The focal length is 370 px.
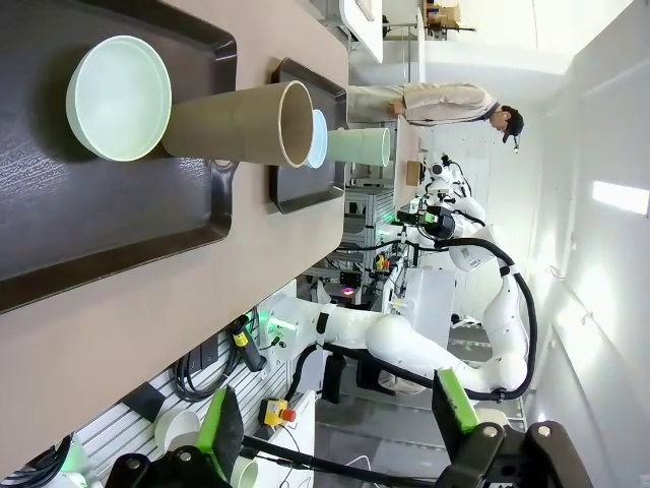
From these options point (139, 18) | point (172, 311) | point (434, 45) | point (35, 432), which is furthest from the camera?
point (434, 45)

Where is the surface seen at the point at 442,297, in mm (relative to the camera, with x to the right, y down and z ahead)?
(856, 318, 2470)

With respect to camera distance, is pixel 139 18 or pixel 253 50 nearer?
pixel 139 18

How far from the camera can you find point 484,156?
4.577m

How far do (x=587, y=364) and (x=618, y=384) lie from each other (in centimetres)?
60.3

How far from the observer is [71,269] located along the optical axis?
299 millimetres

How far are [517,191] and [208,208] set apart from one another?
16.593 feet

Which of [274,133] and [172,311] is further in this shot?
[172,311]

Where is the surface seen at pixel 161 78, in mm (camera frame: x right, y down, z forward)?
(-166, -181, 333)

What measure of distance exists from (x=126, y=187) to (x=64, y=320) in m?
0.162

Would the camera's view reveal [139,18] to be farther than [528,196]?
No

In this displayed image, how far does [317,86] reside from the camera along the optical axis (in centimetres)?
78.4

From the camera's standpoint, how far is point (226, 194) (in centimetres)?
53.1

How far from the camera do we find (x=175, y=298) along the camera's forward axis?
1.596ft

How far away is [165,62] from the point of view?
38.7cm

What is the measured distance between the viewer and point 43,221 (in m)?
0.265

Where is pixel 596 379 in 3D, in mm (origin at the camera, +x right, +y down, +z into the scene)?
(2605, 1203, 2623)

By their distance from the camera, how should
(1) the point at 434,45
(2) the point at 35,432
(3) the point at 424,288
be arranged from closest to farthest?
(2) the point at 35,432
(3) the point at 424,288
(1) the point at 434,45

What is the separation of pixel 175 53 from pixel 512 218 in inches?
204.24

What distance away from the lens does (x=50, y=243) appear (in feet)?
0.906

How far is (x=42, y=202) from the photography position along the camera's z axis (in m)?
0.263

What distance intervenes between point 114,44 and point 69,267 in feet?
0.718

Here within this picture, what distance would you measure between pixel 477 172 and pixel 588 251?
196.2 cm
